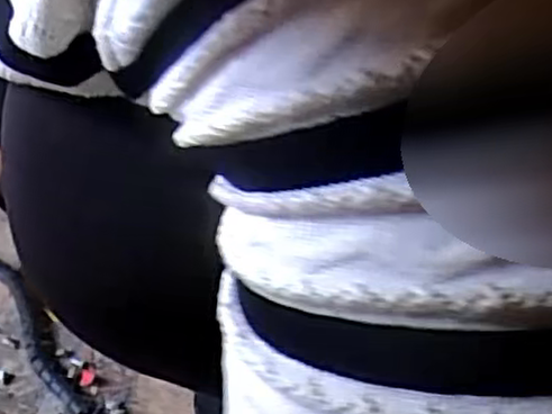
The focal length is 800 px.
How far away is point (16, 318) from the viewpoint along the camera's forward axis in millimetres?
690

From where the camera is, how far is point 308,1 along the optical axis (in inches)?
5.13

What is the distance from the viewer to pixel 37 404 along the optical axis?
614mm

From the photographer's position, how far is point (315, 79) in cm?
13.0

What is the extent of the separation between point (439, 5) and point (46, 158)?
14.0 centimetres

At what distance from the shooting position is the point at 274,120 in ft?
0.448

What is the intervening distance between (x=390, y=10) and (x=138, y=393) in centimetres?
54.5

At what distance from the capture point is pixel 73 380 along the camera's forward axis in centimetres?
63.0

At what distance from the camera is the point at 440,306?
12.8 cm

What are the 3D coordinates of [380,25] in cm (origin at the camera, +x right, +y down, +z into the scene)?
(1.6, -2.8, 12.8)

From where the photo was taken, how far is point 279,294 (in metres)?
0.143

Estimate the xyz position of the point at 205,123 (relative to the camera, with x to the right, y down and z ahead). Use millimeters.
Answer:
(-13, -15, 149)

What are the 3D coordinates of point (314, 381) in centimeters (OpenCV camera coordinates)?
(0.6, 3.0, 13.9)

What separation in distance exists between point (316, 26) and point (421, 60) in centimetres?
1.8

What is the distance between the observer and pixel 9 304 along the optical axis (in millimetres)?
703

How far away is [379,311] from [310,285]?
1.2 centimetres
